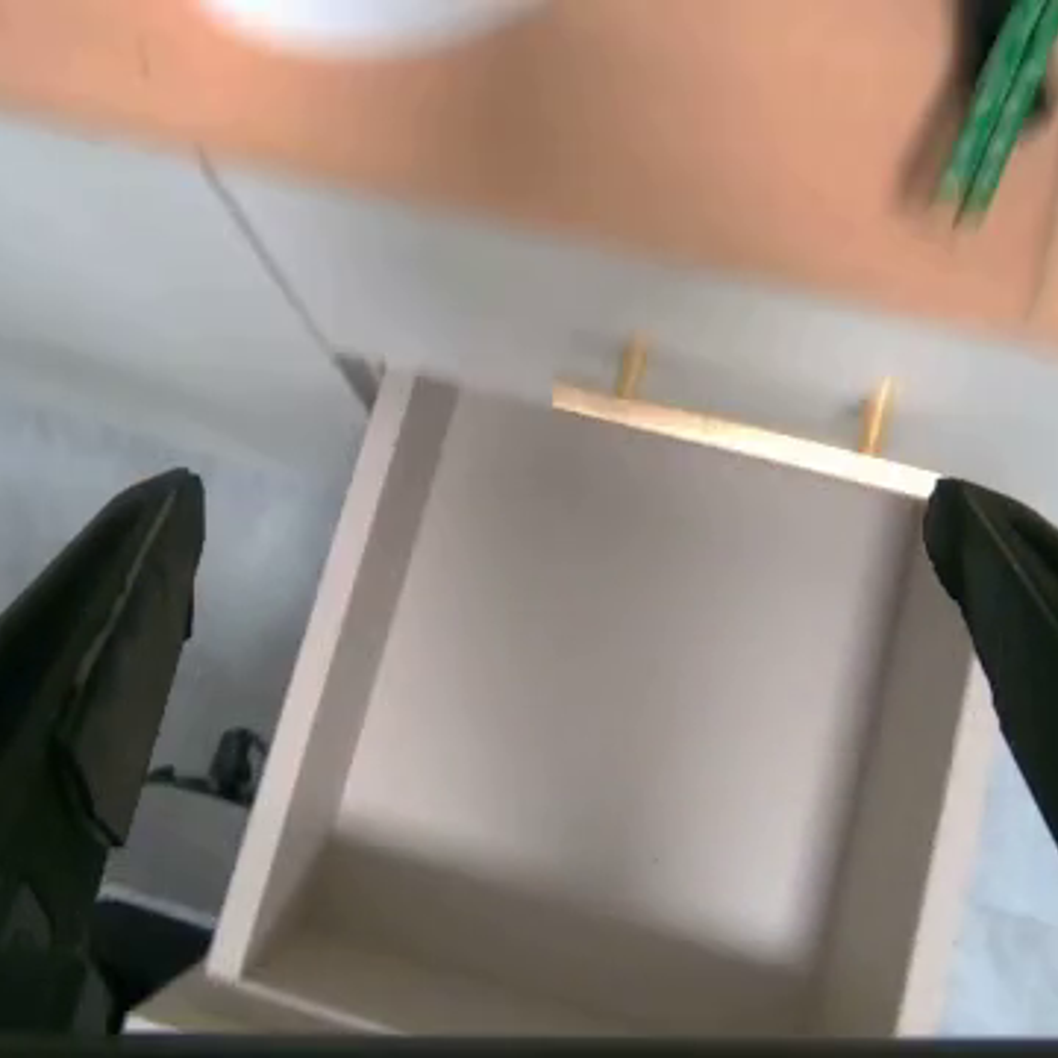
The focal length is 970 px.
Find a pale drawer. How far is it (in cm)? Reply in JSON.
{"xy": [618, 803], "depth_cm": 63.3}
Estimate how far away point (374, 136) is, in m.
0.288
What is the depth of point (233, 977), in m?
0.499
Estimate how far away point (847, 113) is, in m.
0.286
